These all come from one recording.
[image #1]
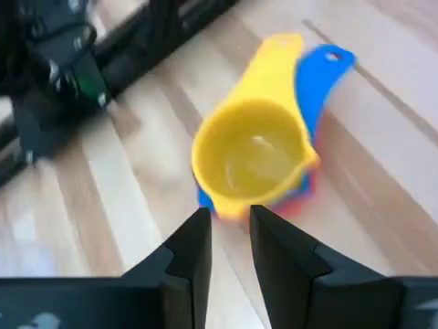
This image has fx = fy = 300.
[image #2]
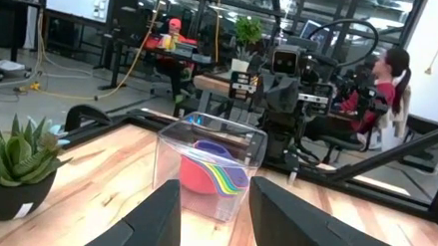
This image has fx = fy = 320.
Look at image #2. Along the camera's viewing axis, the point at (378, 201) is 28.5 inches out.
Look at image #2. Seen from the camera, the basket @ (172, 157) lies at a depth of 18.8 inches.
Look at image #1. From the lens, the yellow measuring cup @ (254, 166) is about 9.6 inches away.
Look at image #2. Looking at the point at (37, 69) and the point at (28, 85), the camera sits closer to the point at (28, 85).
